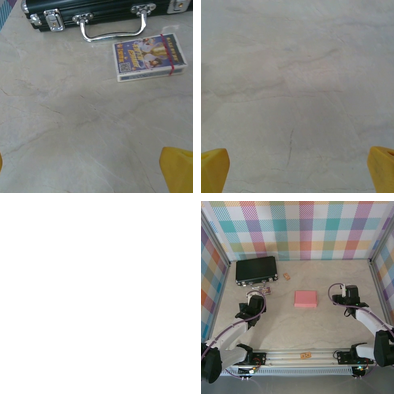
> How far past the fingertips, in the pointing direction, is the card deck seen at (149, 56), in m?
Still 0.149 metres.
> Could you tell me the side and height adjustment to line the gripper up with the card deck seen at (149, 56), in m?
Shift 0.096 metres to the right and 0.028 metres up.
